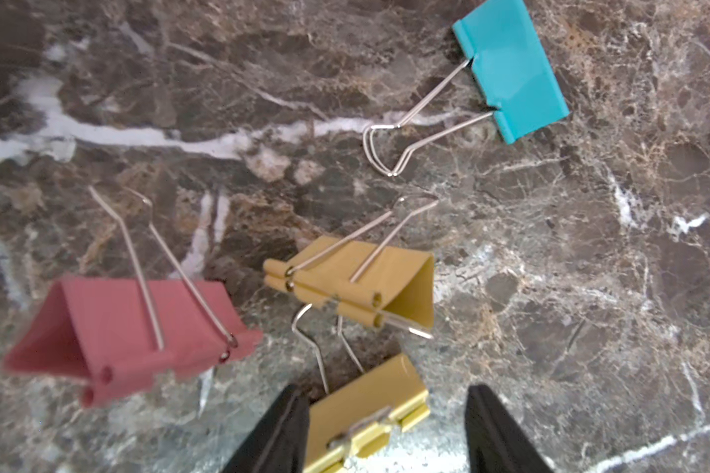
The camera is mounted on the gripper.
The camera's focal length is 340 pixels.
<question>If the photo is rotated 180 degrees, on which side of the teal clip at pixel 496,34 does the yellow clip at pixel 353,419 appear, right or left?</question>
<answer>Right.</answer>
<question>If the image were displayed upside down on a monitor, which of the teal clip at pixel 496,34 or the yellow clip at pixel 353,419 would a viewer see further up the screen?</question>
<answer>The yellow clip.</answer>
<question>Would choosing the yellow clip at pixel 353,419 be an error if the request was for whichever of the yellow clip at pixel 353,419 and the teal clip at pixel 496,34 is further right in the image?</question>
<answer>Yes.</answer>
